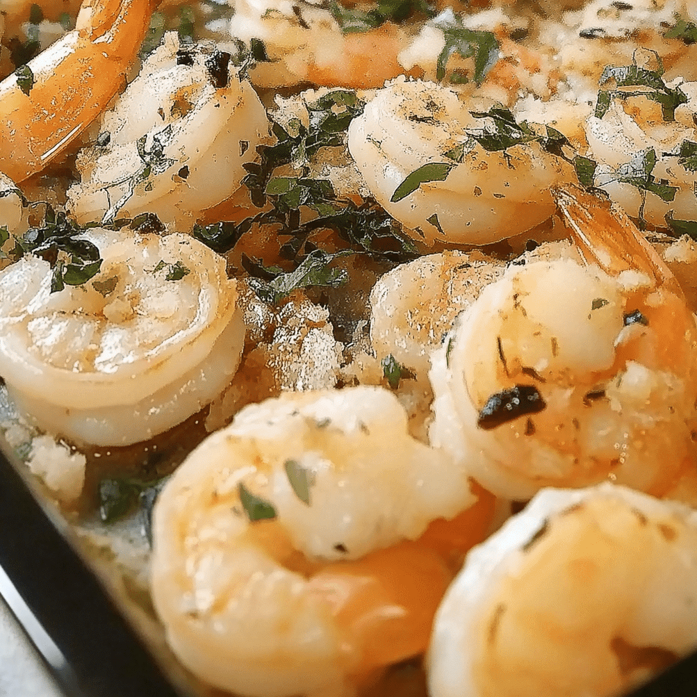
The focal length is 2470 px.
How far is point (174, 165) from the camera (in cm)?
37.4
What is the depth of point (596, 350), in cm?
31.8
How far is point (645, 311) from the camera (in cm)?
33.0
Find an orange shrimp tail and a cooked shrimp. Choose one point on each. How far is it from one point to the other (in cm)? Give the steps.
Orange shrimp tail: pixel (80, 59), depth ≈ 39.5 cm
Cooked shrimp: pixel (304, 550), depth ≈ 30.1 cm
Gap in the image plane ≈ 7.4 cm
Depth gap = 39.5 − 30.1 = 9.4 cm
Straight-line distance = √(gap in the image plane² + depth gap²) = √(7.4² + 9.4²) = 12.0 cm
